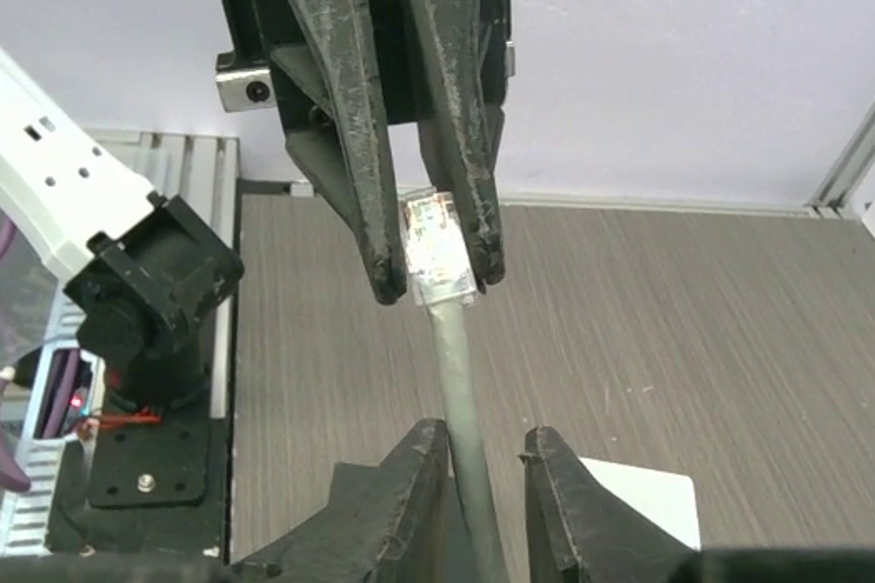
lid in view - no
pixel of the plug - (x=434, y=247)
